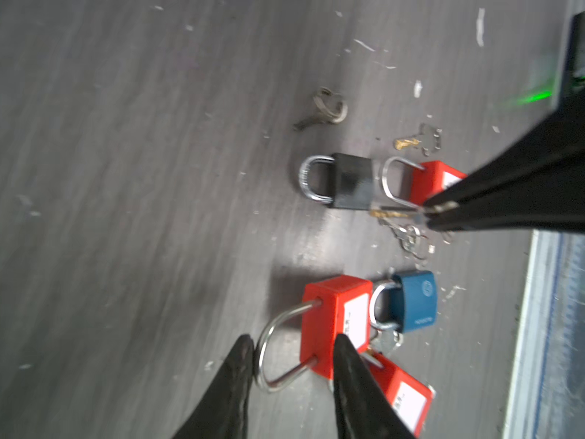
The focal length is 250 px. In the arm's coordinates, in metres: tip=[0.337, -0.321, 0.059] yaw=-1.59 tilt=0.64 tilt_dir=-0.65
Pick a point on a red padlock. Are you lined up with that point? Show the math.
Red padlock: at (332, 308)
Going straight down, the gripper lands at: (256, 310)
Gap right in the picture ≈ 0.027 m
Gap up in the picture ≈ 0.009 m
Picture right, in the arm's axes = (cos(yaw), sin(yaw)) = (cos(-1.59), sin(-1.59)) = (-0.019, -1.000)
Picture up, in the arm's axes = (-sin(yaw), cos(yaw)) = (1.000, -0.019)
Move = gap right · picture right + gap up · picture up = 0.027 · (-0.019, -1.000) + 0.009 · (1.000, -0.019) = (0.008, -0.027) m
Target = tip + move = (0.337, -0.321) + (0.008, -0.027) = (0.345, -0.348) m
Length of the move = √(0.008² + (-0.027)²) = 0.028 m
Lined up (within 0.02 m)? 0.028 ≥ 0.02, so no
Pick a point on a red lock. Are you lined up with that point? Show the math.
Red lock: at (434, 176)
Going straight down, the gripper lands at: (256, 310)
Gap right in the picture ≈ 0.125 m
Gap up in the picture ≈ 0.075 m
Picture right, in the arm's axes = (cos(yaw), sin(yaw)) = (cos(-1.59), sin(-1.59)) = (-0.019, -1.000)
Picture up, in the arm's axes = (-sin(yaw), cos(yaw)) = (1.000, -0.019)
Move = gap right · picture right + gap up · picture up = 0.125 · (-0.019, -1.000) + 0.075 · (1.000, -0.019) = (0.073, -0.126) m
Target = tip + move = (0.337, -0.321) + (0.073, -0.126) = (0.410, -0.447) m
Length of the move = √(0.073² + (-0.126)²) = 0.146 m
Lined up (within 0.02 m)? 0.146 ≥ 0.02, so no
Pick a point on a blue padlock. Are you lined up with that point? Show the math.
Blue padlock: at (410, 288)
Going straight down, the gripper lands at: (256, 310)
Gap right in the picture ≈ 0.108 m
Gap up in the picture ≈ 0.002 m
Picture right, in the arm's axes = (cos(yaw), sin(yaw)) = (cos(-1.59), sin(-1.59)) = (-0.019, -1.000)
Picture up, in the arm's axes = (-sin(yaw), cos(yaw)) = (1.000, -0.019)
Move = gap right · picture right + gap up · picture up = 0.108 · (-0.019, -1.000) + 0.002 · (1.000, -0.019) = (0.000, -0.108) m
Target = tip + move = (0.337, -0.321) + (0.000, -0.108) = (0.337, -0.429) m
Length of the move = √(0.000² + (-0.108)²) = 0.108 m
Lined up (within 0.02 m)? 0.108 ≥ 0.02, so no
